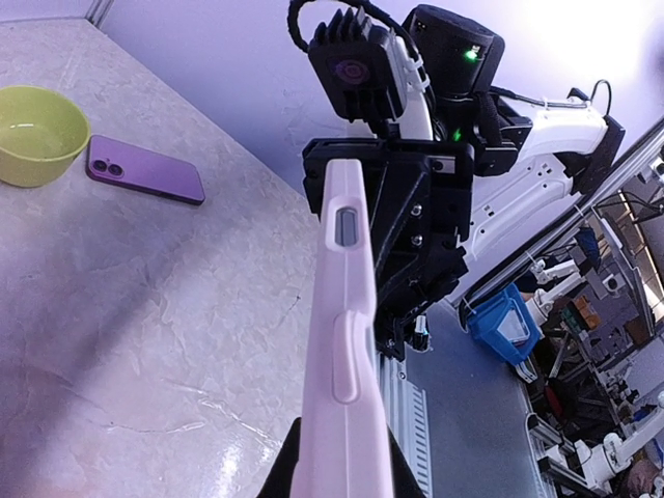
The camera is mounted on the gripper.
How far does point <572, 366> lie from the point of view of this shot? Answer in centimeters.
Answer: Depth: 307.7 centimeters.
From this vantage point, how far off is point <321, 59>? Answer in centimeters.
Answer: Close to 14.1 centimeters.
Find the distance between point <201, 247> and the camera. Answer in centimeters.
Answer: The camera is 36.8 centimeters from point <201, 247>.
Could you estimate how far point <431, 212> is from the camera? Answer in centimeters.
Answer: Its depth is about 20.1 centimeters.
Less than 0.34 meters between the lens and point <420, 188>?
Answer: yes
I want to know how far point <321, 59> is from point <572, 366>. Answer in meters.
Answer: Estimated: 4.036 meters.
